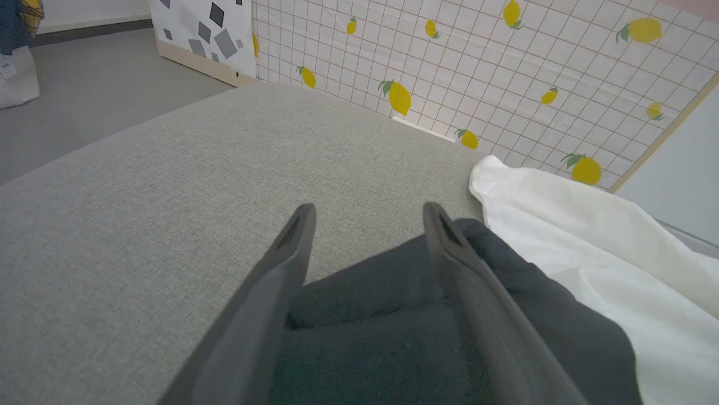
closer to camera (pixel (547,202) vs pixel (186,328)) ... Pixel (186,328).
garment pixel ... (590,247)
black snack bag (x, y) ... Not found.
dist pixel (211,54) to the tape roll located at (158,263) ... No tape roll in view.
